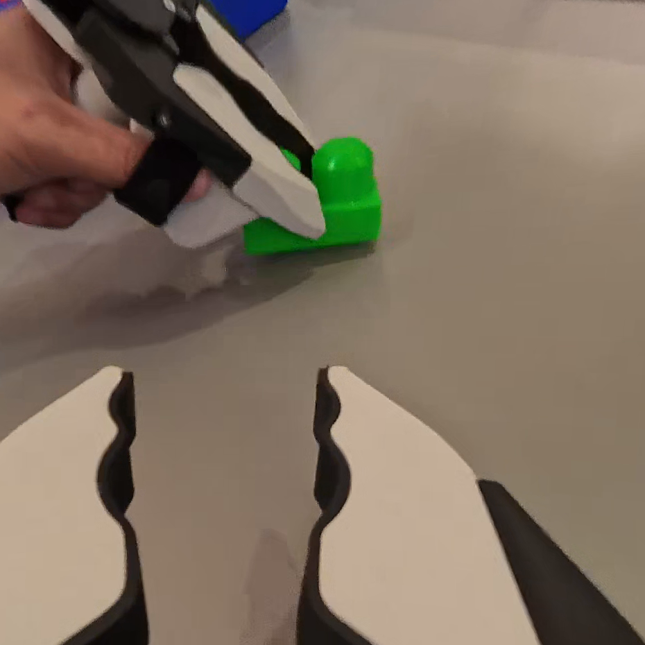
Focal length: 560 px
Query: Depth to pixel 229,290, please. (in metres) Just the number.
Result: 0.285
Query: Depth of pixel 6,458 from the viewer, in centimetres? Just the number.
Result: 8.4
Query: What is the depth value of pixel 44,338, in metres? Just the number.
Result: 0.283
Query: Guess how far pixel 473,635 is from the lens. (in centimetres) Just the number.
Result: 6.6
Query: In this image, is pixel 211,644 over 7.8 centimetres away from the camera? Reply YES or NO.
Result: YES
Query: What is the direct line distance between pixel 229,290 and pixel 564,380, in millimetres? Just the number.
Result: 154
